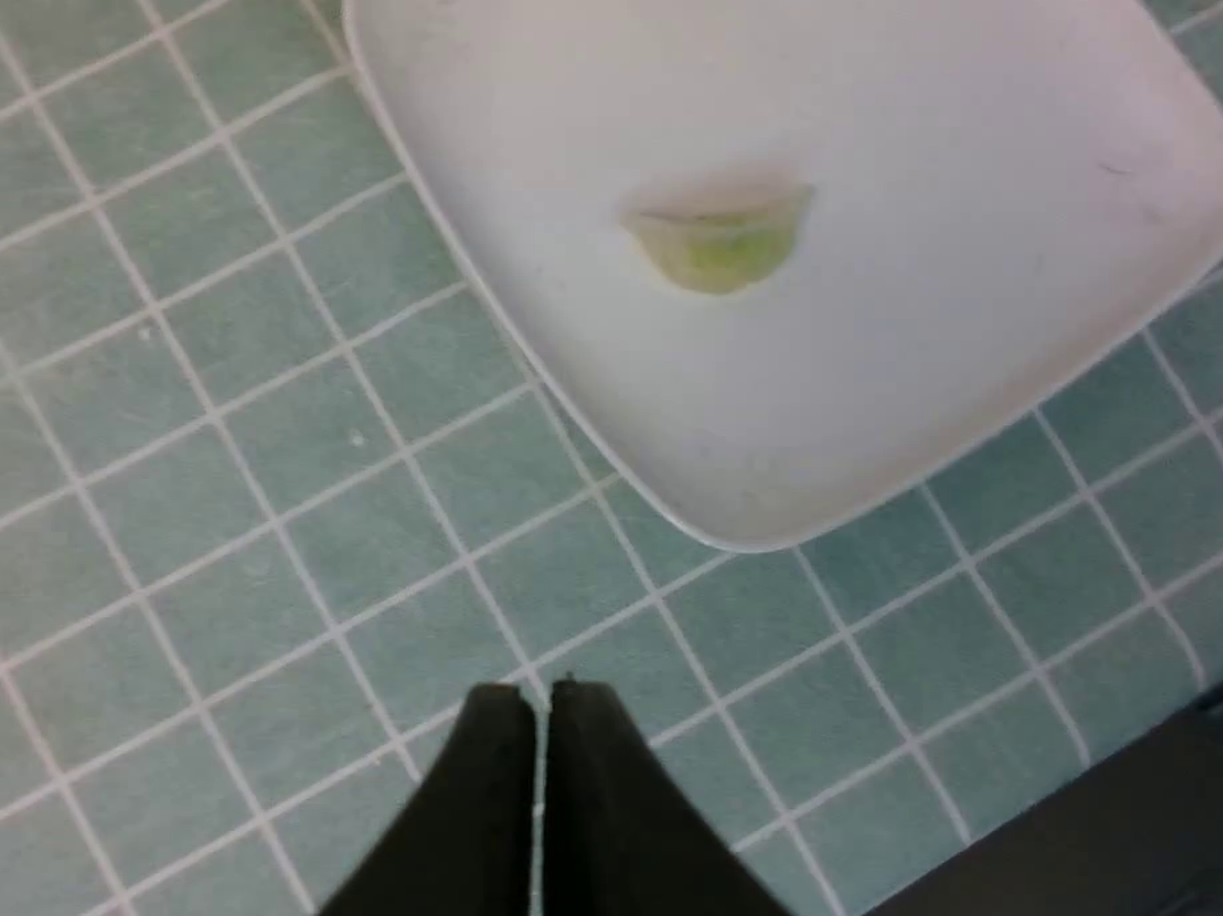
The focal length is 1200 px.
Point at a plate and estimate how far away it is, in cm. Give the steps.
Position in the image: (995, 122)
Endpoints: (460, 264), (1214, 264)
Span in pixels = 1214 − 460 = 754 px
Actual span ≈ 24.0 cm
Depth = focal length × actual span / span in pixels = 1200 × 24.0 / 754 = 38.2 cm
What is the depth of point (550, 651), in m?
0.377
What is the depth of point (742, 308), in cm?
39.0
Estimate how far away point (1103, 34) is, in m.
0.406
